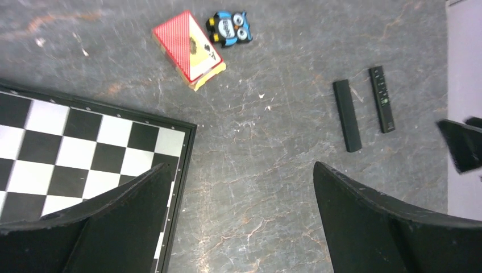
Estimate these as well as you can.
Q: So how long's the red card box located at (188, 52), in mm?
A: Looks like 99mm.
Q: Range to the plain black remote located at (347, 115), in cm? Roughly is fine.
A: I'd say 50cm.
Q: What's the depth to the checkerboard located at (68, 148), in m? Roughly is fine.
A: The checkerboard located at (68, 148) sits about 0.29m away.
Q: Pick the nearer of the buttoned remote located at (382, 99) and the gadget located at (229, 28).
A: That's the gadget.
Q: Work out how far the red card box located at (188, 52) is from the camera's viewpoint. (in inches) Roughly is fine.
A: Roughly 14in from the viewpoint.
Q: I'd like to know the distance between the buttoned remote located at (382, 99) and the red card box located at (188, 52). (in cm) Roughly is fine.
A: About 43cm, straight-line.
